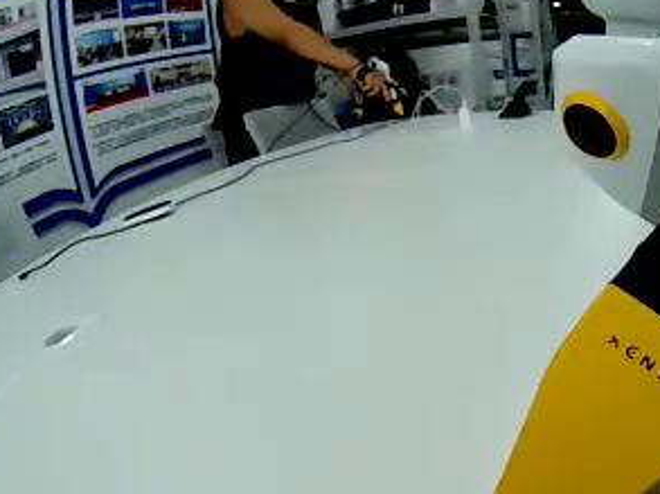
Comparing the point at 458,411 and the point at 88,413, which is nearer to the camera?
the point at 458,411

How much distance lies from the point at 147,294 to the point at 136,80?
2133 millimetres

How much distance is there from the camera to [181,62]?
2385 mm

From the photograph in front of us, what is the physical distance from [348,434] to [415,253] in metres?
0.212

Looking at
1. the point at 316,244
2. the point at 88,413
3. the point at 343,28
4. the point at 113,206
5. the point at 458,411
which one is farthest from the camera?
the point at 343,28

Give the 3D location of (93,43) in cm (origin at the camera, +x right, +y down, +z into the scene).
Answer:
(-118.4, -100.8, 196.1)

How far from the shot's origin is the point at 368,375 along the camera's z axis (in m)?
0.236

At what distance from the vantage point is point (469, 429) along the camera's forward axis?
7.09 inches

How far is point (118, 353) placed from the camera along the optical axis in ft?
1.116

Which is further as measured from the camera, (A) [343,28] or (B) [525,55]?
(B) [525,55]

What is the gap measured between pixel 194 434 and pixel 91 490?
0.065m

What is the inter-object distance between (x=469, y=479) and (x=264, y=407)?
115 millimetres

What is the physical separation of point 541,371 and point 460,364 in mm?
42

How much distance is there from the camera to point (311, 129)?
1608 mm

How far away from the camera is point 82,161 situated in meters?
2.025

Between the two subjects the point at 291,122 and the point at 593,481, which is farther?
the point at 291,122

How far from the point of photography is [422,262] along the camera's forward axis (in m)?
0.363

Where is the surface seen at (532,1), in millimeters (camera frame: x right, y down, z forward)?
(1280, -1821, 2860)

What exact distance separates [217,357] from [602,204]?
386 mm

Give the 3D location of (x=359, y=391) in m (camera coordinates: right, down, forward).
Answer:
(0.013, 0.070, 0.225)

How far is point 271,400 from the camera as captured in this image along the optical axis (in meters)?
0.235

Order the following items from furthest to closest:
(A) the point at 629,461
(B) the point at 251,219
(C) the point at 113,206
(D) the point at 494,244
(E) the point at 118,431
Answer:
(C) the point at 113,206 → (B) the point at 251,219 → (D) the point at 494,244 → (E) the point at 118,431 → (A) the point at 629,461

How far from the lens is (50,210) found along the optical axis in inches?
75.59
